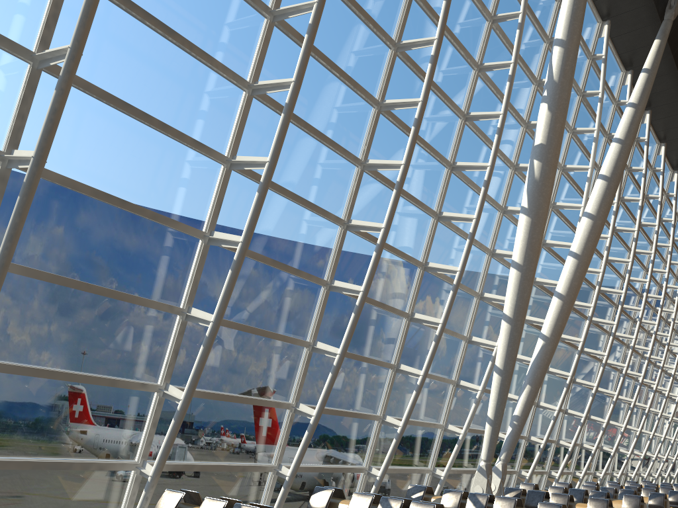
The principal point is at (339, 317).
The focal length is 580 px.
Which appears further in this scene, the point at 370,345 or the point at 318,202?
the point at 370,345

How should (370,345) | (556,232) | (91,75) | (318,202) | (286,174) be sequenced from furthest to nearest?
(556,232)
(370,345)
(318,202)
(286,174)
(91,75)

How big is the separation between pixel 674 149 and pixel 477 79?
15113mm

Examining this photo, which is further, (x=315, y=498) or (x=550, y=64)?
(x=550, y=64)

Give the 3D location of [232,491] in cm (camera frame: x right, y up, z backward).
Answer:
(-175, -286, -958)

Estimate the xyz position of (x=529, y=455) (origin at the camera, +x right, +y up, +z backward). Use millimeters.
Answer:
(6177, -4486, -18942)

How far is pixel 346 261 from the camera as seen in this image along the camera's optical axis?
10.6 metres

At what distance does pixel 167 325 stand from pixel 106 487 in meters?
2.31

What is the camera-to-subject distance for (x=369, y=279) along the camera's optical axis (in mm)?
9716

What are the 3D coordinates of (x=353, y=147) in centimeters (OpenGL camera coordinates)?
(25, 297, -1023)

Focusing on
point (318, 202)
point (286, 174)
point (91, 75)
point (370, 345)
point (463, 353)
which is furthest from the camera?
point (463, 353)

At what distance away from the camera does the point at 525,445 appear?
18342 mm

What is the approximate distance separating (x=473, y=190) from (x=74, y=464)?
395 inches

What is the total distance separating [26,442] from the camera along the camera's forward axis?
22.9 ft

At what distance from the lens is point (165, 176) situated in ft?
25.2

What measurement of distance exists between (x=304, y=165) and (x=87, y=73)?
362cm

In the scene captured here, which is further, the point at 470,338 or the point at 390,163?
the point at 470,338

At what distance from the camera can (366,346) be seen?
11535 mm

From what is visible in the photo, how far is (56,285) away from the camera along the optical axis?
691cm

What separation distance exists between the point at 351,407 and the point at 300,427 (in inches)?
55.5

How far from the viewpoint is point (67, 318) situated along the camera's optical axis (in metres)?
7.08

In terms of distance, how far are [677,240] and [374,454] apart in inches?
851

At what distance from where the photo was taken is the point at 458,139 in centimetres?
1247
